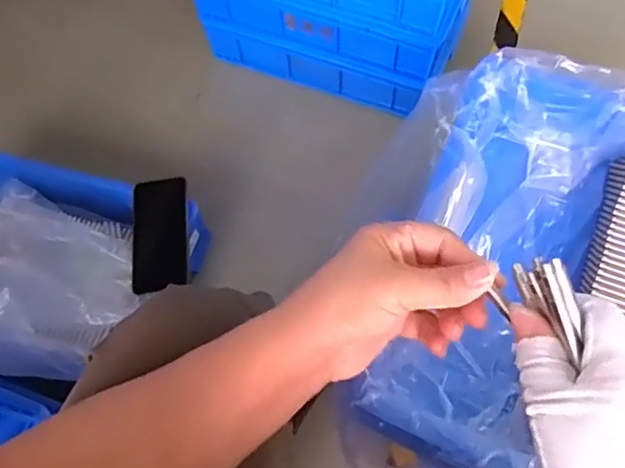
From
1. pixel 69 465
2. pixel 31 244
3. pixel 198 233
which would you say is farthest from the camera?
pixel 198 233

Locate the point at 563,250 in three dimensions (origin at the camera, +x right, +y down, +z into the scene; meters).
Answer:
(0.286, 0.018, 0.676)

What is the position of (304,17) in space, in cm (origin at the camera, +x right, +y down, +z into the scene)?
(-1.2, -32.6, 86.1)

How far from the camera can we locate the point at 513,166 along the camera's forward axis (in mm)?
734

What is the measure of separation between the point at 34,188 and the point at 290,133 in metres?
0.423

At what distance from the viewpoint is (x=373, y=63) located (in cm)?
88.8

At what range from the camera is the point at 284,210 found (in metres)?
1.059

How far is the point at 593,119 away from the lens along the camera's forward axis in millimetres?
636

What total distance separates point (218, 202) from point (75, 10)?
0.785 m

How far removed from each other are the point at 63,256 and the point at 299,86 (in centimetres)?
47.6

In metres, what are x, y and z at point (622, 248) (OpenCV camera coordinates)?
(0.324, 0.014, 0.621)

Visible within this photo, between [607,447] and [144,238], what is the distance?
0.623 metres

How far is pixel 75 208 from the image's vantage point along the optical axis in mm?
895

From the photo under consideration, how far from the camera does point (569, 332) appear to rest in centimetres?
30.5

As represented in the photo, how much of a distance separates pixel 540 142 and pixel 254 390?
53.4 centimetres

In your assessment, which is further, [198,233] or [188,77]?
[188,77]

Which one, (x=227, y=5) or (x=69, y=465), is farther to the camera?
(x=227, y=5)

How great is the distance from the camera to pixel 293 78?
99.4cm

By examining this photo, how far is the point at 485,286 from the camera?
1.095 ft

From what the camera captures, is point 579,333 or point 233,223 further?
point 233,223

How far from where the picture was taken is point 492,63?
0.624 metres

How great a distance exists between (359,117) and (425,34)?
0.261 meters

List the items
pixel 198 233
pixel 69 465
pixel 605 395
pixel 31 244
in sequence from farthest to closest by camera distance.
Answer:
pixel 198 233
pixel 31 244
pixel 69 465
pixel 605 395
